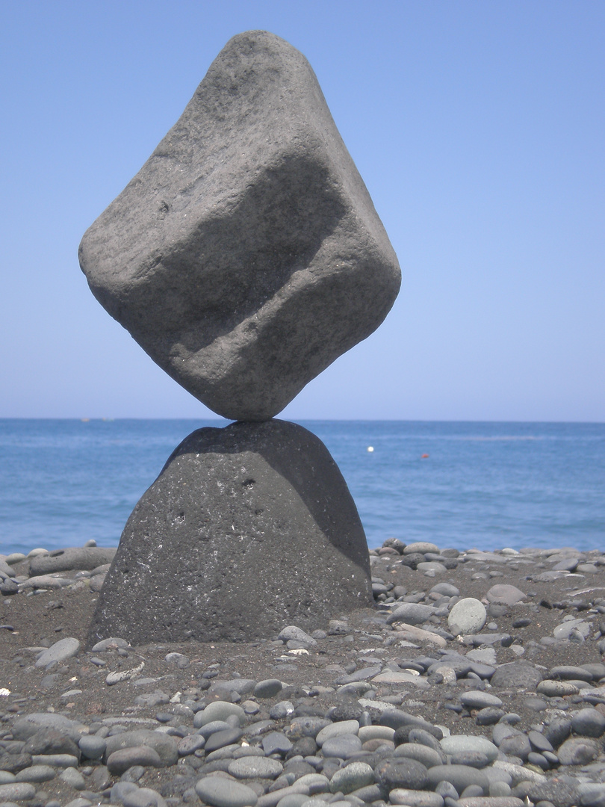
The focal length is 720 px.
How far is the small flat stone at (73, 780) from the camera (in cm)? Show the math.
Edges: (60, 773), (85, 787)
True span ≈ 9.7 cm
Span in pixels = √((85 − 60)² + (787 − 773)²) = 29 px
Depth = focal length × true span / span in pixels = 720 × 9.7 / 29 = 240.8 cm
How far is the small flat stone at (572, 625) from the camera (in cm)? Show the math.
Edges: (553, 630), (589, 628)
True span ≈ 20.2 cm
Span in pixels = √((589 − 553)² + (630 − 628)²) = 36 px
Depth = focal length × true span / span in pixels = 720 × 20.2 / 36 = 404.0 cm
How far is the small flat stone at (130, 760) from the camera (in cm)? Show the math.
Edges: (106, 765), (158, 753)
True span ≈ 18.2 cm
Span in pixels = √((158 − 106)² + (765 − 753)²) = 53 px
Depth = focal length × true span / span in pixels = 720 × 18.2 / 53 = 247.2 cm
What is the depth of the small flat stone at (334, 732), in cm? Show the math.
Edges: (315, 738), (359, 723)
True span ≈ 16.7 cm
Span in pixels = √((359 − 315)² + (738 − 723)²) = 46 px
Depth = focal length × true span / span in pixels = 720 × 16.7 / 46 = 261.4 cm
